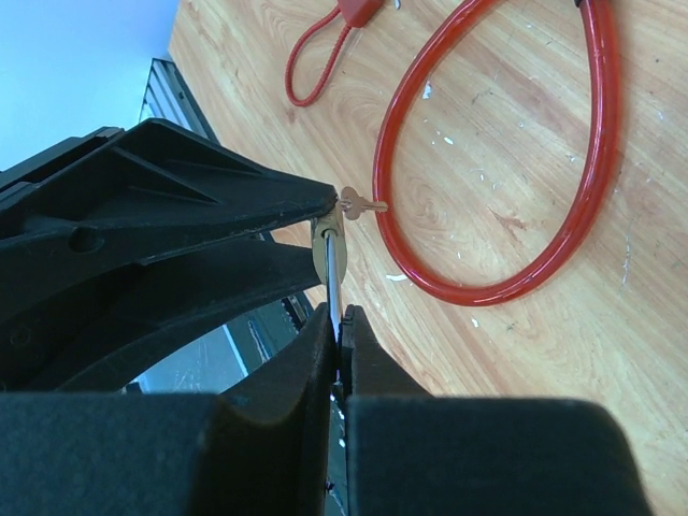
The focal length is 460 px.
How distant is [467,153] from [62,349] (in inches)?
9.88

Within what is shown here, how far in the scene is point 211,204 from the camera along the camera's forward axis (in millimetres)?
162

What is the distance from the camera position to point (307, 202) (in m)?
0.162

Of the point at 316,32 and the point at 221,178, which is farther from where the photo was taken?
the point at 316,32

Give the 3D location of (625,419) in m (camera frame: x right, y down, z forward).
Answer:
(0.150, 0.086, 0.239)

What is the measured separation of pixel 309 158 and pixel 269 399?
385mm

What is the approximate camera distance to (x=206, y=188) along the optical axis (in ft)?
0.555

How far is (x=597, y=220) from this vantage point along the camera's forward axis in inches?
9.60

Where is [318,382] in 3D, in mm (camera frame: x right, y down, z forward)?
(-5, 24, 88)

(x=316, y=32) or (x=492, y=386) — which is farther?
(x=316, y=32)

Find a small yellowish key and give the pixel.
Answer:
(361, 203)

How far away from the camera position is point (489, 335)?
0.300 meters

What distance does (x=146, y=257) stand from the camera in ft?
0.494

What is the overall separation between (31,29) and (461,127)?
63.8 centimetres

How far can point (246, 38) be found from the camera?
1.702ft

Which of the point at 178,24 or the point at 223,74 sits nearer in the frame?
the point at 223,74

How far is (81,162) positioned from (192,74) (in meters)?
0.540

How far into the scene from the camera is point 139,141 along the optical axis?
0.176 meters
